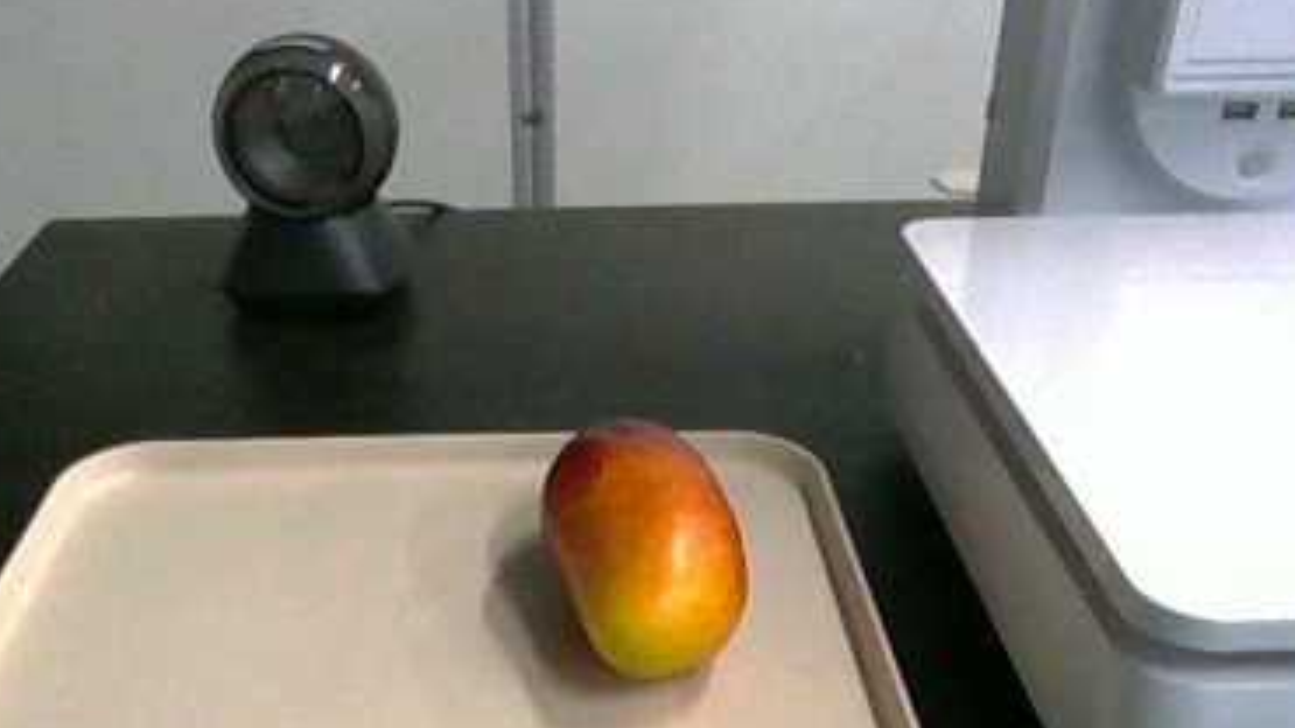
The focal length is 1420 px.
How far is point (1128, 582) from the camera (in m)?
0.348
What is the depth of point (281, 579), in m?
0.511
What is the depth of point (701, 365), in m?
0.663
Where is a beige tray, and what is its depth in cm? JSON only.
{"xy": [306, 631], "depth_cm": 48.5}
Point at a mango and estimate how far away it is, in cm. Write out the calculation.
Position in the image: (638, 526)
Opposite edges: (565, 580), (729, 510)
Apparent span = √((729 − 565)² + (580 − 510)²) = 178 px
Real span ≈ 5.6 cm
Distance = focal length × real span ÷ apparent span = 1420 × 5.6 ÷ 178 = 44.7 cm
